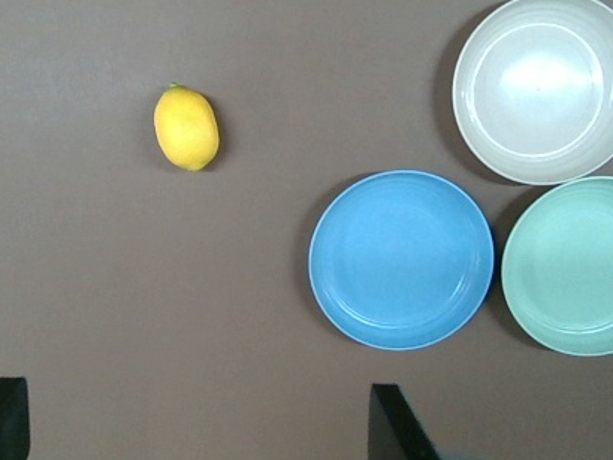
Q1. Robot self-check: advance 70 cm in gripper direction; still short of the lemon? (yes/no)
A1. No.

Q2. In the gripper's own frame, what is the left/right and up/down move toward the lemon? Answer in cm.
A2. 3.8 cm left, 9.1 cm up.

